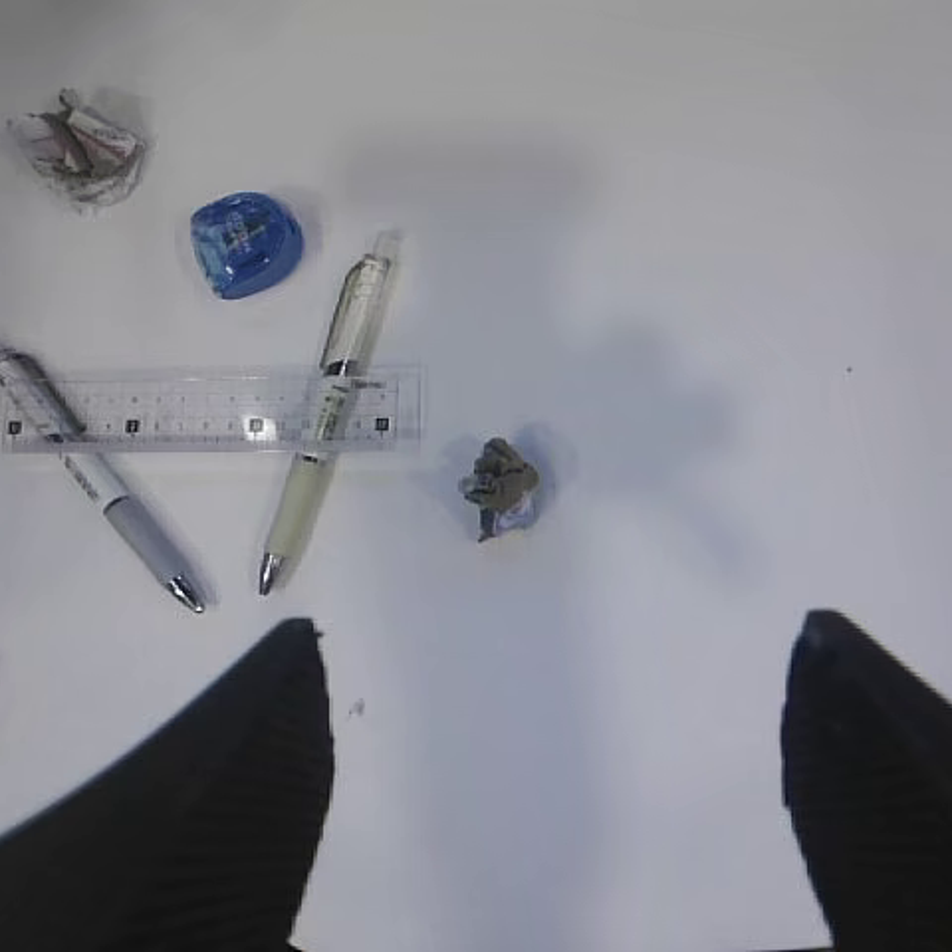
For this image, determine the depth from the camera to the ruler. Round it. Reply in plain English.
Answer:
About 39 centimeters.
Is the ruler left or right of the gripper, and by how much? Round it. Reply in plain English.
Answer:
My estimate is 16 centimeters to the left.
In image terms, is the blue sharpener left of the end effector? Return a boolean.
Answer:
true
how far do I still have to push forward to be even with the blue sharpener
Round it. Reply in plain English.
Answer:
Close to 28 centimeters.
